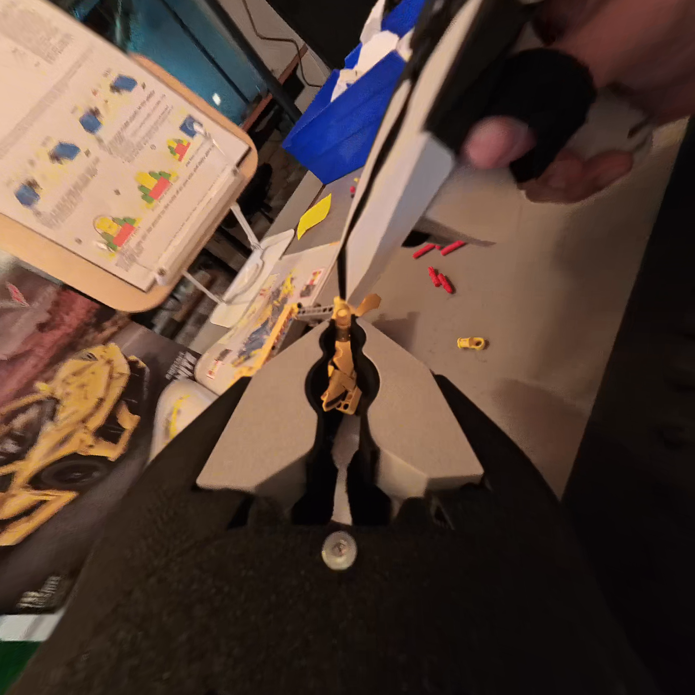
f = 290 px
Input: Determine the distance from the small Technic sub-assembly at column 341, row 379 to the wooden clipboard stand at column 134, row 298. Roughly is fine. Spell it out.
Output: thirty-eight centimetres
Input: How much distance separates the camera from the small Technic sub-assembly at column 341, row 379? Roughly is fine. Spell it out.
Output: twenty-one centimetres
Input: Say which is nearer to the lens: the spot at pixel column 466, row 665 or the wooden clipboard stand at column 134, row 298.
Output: the spot at pixel column 466, row 665
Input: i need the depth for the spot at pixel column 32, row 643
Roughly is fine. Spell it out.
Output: thirty-four centimetres
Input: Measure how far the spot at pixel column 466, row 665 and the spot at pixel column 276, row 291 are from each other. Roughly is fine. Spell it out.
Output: forty-six centimetres
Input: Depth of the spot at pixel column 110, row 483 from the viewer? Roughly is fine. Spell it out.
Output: forty-two centimetres
